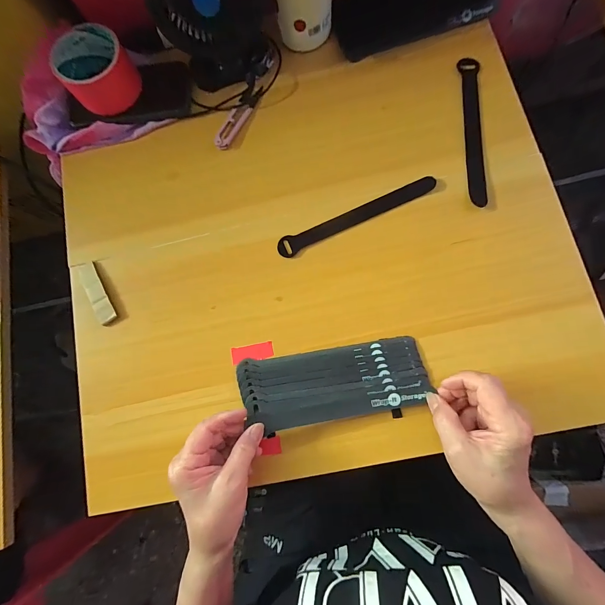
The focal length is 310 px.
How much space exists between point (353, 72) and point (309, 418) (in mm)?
433

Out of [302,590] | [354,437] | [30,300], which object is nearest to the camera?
[302,590]

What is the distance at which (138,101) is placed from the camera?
0.42m

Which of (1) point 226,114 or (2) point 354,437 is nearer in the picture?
(2) point 354,437

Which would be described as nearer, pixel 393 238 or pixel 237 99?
pixel 393 238

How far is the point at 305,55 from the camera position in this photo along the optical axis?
410 mm

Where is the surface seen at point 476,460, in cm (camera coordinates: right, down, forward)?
(14.4, 13.0, 25.8)

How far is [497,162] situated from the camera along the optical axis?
362 mm

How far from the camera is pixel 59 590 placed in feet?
2.67

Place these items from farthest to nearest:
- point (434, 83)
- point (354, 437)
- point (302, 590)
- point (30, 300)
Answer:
point (30, 300) > point (434, 83) > point (354, 437) > point (302, 590)

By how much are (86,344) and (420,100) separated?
513 millimetres

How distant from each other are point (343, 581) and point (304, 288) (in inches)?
10.70

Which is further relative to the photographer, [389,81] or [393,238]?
[389,81]

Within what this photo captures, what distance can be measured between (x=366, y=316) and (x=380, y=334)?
0.086 ft

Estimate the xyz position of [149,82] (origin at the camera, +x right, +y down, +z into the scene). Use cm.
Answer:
(-20.6, -29.6, 42.1)

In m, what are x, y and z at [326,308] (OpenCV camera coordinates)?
(0.028, 0.007, 0.359)

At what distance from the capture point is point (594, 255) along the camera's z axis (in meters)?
0.94

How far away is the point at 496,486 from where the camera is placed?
25.1cm

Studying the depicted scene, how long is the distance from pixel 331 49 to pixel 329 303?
0.34m

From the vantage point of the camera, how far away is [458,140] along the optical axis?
1.219 ft

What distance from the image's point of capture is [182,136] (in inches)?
16.16

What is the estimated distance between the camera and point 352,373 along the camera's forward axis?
0.34m

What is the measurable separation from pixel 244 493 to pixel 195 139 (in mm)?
417
